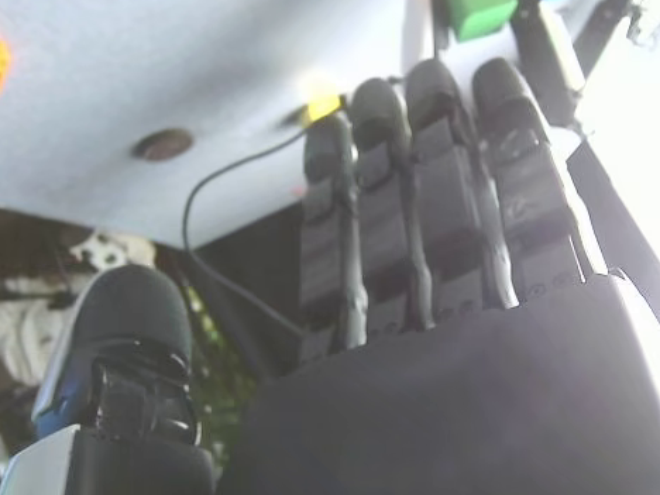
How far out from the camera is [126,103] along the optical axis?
33.5 centimetres

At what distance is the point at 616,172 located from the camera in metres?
0.556

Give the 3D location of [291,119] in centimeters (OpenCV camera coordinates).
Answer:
(-3.8, -12.9, 48.0)

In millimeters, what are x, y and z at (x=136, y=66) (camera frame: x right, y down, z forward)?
(-118, -111, 303)

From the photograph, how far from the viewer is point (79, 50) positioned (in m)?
0.269

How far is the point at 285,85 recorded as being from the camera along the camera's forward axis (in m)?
0.405

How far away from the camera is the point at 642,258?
0.556 meters

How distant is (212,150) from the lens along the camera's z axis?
473 mm

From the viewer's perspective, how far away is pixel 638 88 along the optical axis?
485 mm

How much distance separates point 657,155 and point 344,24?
15.56 inches

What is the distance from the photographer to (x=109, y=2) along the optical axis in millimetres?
245

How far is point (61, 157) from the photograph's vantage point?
0.367 metres

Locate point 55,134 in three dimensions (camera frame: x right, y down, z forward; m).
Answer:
(-0.184, -0.076, 0.336)
